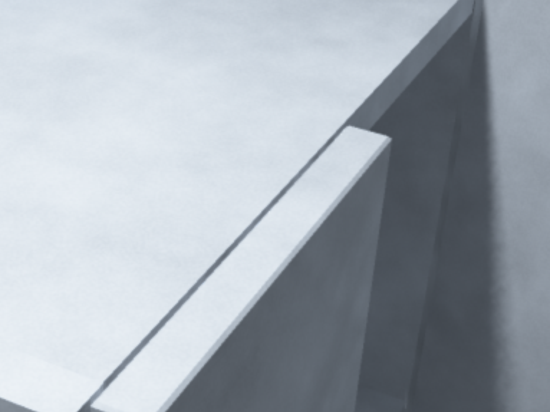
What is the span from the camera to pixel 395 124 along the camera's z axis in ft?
1.631

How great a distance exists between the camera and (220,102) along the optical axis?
0.353 m

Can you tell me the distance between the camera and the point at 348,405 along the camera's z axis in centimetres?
38.7

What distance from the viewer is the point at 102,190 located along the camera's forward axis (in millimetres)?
307

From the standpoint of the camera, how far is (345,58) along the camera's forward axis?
1.262 ft

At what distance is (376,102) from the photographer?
37.3cm

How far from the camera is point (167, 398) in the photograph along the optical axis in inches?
9.48

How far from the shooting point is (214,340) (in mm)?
258
